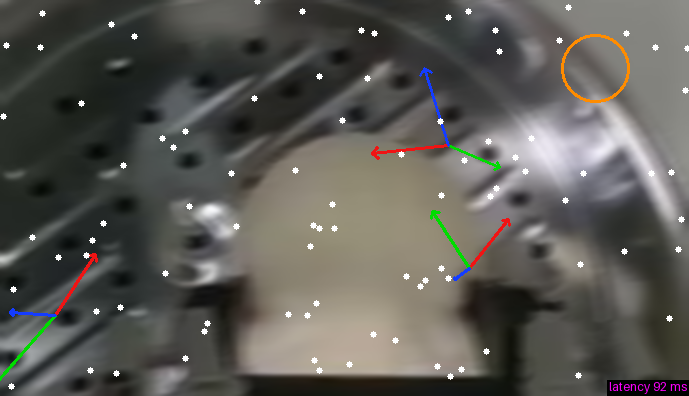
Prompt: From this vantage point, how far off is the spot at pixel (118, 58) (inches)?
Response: 12.4 in

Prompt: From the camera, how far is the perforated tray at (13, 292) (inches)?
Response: 12.1 in

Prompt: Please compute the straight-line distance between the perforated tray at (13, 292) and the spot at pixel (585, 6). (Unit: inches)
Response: 15.1 in

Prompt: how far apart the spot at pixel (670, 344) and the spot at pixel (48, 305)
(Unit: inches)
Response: 8.9 in

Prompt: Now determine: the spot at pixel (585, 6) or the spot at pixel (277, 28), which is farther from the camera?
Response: the spot at pixel (585, 6)

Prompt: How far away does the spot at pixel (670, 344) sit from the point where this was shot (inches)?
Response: 11.6 in

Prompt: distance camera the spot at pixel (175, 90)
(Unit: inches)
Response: 12.6 in

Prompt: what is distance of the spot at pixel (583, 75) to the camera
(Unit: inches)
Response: 11.2 in

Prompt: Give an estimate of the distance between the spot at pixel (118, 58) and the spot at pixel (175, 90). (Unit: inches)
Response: 1.0 in

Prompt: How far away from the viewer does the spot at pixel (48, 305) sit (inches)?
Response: 12.2 in

